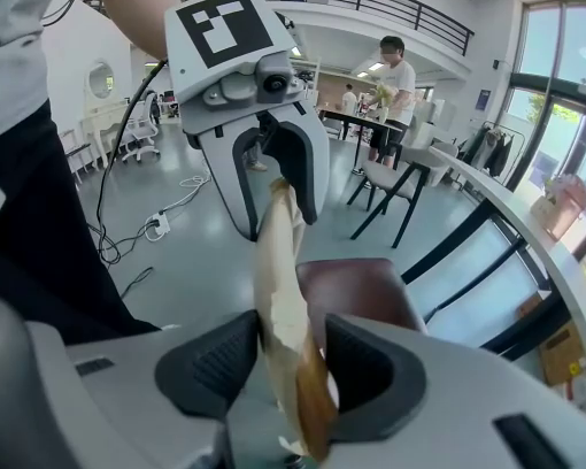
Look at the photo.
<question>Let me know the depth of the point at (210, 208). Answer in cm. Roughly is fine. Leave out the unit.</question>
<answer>129</answer>
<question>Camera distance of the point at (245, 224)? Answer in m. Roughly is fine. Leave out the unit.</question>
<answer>0.13</answer>
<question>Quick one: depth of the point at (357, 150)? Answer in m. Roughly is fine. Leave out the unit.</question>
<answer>2.30</answer>
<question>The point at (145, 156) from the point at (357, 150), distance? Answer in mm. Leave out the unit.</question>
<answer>3179</answer>
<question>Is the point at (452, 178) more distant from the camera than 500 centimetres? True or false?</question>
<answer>false</answer>
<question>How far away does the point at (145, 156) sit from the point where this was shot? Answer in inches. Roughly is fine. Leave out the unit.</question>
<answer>78</answer>
